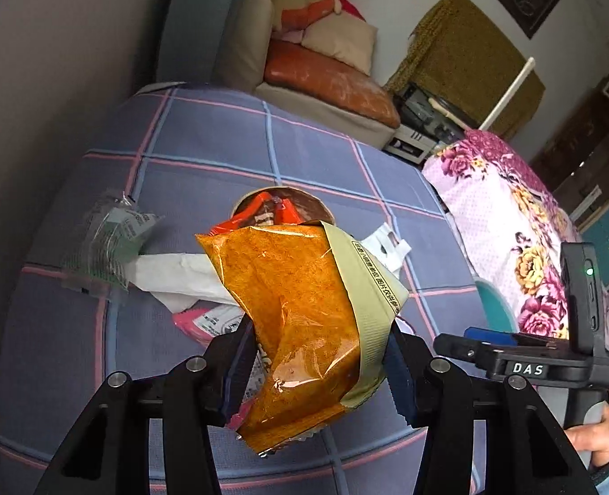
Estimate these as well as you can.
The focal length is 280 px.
> Given the point at (241, 224) and the point at (385, 282), return the one closer to the camera. Tell me briefly.
The point at (385, 282), I think.
> For the point at (294, 323) and the point at (462, 42), whose distance to the camera is larger? Answer in a sentence.
The point at (462, 42) lies farther out.
> How far does the point at (507, 195) lie from the point of view of this shot? Tell me briefly.
Around 61.5 cm.
> depth of the point at (355, 293)
Tell me briefly.
Somewhere near 10.5 cm.
> Say the depth of the point at (252, 193). Answer in a sentence.
The point at (252, 193) sits about 25.0 cm away.
> Roughly how far is the point at (294, 323) from the point at (252, 193) in the actual scene? Tell me briefly.
About 17.4 cm, straight-line.
> The point at (385, 282) is how far from the point at (355, 293)? Tell me briefly.
approx 1.8 cm
> The point at (507, 195) and the point at (462, 42): distance? Tell me briefly.
roughly 127.7 cm
